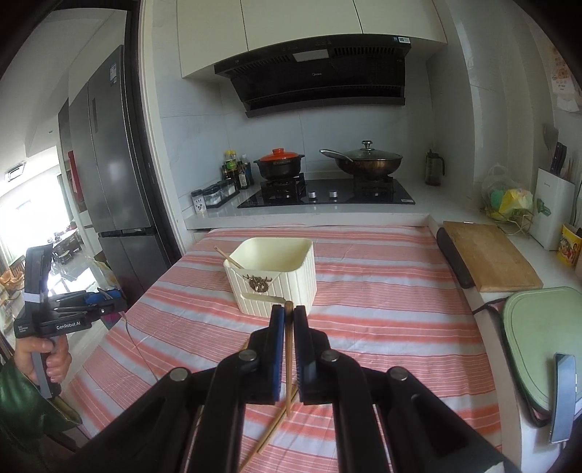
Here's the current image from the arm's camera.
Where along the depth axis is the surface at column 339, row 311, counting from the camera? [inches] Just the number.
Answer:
17.3
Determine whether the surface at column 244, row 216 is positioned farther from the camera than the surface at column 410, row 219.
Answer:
Yes.
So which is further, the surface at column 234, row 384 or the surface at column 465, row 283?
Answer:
surface at column 465, row 283
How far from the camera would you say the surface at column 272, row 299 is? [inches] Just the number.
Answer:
16.8
